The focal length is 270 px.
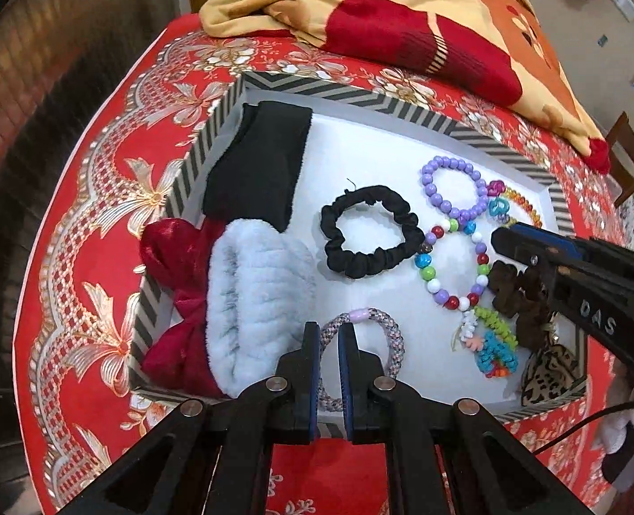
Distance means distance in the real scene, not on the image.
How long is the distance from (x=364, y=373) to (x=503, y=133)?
0.344m

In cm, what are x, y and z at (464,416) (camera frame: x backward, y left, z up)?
(-5.9, -4.1, -4.4)

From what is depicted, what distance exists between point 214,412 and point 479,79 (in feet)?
1.329

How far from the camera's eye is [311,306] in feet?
0.442

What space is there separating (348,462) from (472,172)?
24.9 cm

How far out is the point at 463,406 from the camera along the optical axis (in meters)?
0.062

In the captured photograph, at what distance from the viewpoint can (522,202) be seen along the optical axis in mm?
214

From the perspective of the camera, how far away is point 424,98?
25.0 cm

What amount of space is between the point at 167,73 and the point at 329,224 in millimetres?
254

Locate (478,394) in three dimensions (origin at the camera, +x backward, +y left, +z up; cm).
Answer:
(-15.2, -11.4, -9.7)

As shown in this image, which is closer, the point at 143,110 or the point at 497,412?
the point at 497,412

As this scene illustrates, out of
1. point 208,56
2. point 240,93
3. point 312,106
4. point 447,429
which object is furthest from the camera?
point 208,56

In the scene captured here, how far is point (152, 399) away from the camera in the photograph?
0.096m

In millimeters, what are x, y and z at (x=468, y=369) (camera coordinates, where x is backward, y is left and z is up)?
(-157, -105, -77)

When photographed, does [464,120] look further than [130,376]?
Yes

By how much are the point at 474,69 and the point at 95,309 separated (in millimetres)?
447

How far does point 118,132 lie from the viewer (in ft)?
0.601

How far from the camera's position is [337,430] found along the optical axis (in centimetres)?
10.7

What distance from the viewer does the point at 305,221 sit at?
0.574ft

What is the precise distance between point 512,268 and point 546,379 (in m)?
0.091

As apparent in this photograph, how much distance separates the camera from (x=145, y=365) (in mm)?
106

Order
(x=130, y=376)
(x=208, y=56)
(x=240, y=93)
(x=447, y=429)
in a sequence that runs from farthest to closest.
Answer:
(x=208, y=56), (x=240, y=93), (x=130, y=376), (x=447, y=429)
